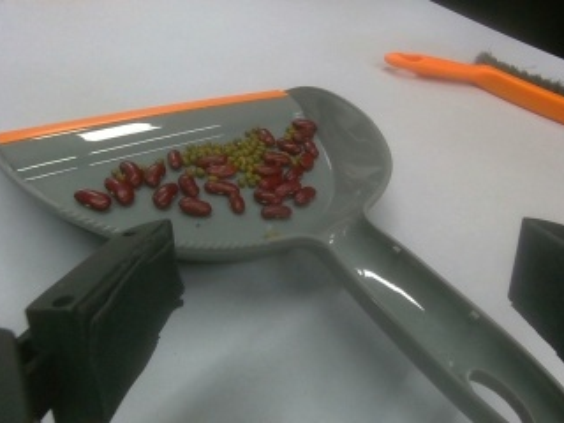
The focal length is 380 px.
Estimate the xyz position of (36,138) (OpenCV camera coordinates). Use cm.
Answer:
(-12.1, -3.6, 19.6)

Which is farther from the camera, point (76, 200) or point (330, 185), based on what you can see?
point (330, 185)

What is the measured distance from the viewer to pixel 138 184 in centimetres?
18.4

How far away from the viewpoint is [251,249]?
157 mm

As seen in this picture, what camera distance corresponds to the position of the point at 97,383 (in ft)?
0.20

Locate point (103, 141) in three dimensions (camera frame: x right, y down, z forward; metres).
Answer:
(-0.093, -0.036, 0.205)

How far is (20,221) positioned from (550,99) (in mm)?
416

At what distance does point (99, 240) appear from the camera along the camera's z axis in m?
0.16

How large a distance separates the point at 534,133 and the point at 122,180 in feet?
1.09

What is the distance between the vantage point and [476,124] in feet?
1.02

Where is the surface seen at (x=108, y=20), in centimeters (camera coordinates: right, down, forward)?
(-14.6, -16.2, 33.2)

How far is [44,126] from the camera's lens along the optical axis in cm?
20.6

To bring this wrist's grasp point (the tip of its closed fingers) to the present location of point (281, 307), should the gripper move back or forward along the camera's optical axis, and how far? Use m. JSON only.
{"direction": "forward", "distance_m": 0.042}

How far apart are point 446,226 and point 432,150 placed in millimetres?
79

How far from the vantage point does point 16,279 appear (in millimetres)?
146

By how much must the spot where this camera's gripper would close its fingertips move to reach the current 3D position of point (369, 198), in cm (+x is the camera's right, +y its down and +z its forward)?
(2.7, -1.4, 7.8)

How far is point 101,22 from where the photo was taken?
325 millimetres

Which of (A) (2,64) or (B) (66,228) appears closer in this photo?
(B) (66,228)

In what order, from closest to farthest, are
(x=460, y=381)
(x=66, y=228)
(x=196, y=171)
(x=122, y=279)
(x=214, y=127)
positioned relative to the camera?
(x=122, y=279)
(x=460, y=381)
(x=66, y=228)
(x=196, y=171)
(x=214, y=127)

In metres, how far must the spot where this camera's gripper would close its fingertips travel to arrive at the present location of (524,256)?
0.05

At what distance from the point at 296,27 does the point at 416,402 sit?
0.38 m

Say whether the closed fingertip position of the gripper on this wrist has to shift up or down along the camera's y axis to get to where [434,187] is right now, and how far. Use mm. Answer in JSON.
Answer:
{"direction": "up", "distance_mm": 22}

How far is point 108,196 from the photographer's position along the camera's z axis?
0.18 metres

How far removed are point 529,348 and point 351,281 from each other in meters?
0.09

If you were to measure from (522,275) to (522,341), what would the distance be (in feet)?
0.33

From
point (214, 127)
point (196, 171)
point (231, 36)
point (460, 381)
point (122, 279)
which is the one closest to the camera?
point (122, 279)

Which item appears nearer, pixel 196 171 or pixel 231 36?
pixel 196 171
